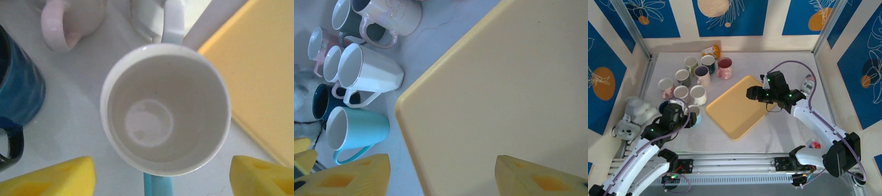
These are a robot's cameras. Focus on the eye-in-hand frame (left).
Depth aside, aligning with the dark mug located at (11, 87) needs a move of 10 centimetres to the left and 1 centimetre up.
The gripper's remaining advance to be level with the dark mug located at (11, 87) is 6 centimetres.
